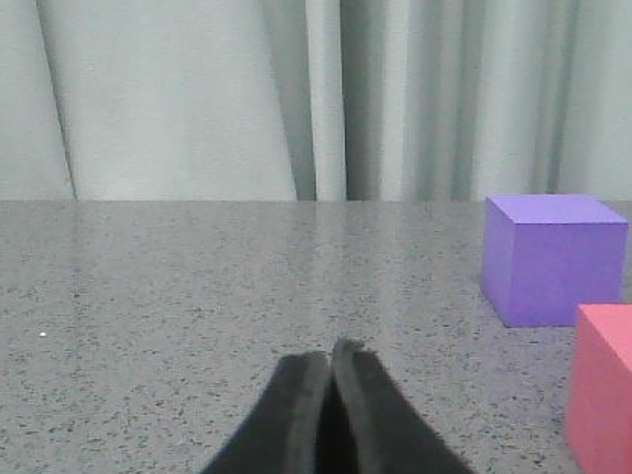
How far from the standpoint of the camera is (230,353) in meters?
0.381

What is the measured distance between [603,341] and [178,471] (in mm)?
164

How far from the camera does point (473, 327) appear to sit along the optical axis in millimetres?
408

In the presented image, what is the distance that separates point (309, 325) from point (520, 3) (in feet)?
1.216

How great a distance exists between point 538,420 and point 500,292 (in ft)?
0.376

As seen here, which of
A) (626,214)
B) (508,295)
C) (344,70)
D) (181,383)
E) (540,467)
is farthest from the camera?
(344,70)

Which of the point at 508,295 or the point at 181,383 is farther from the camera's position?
the point at 508,295

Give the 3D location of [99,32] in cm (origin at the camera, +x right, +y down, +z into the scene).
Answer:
(-18.3, -17.3, 63.4)

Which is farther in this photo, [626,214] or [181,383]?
[626,214]

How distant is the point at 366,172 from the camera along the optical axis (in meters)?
0.696

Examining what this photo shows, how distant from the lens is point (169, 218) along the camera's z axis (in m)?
0.618

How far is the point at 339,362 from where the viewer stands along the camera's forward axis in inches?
4.53

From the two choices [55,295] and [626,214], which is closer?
[55,295]

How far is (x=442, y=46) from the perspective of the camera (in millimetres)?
669

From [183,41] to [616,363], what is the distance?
1.587ft

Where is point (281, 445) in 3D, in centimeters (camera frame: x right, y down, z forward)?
(-0.4, 2.4, 8.7)

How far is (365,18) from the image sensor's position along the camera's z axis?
655mm

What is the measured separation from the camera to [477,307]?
436 mm

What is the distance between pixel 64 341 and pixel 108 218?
23.5 cm

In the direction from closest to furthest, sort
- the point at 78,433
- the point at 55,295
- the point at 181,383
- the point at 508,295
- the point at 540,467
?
the point at 540,467 < the point at 78,433 < the point at 181,383 < the point at 508,295 < the point at 55,295

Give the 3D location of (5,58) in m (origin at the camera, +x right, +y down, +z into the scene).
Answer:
(-0.258, -0.149, 0.626)

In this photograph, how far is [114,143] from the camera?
663 mm

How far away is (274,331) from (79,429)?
0.122m
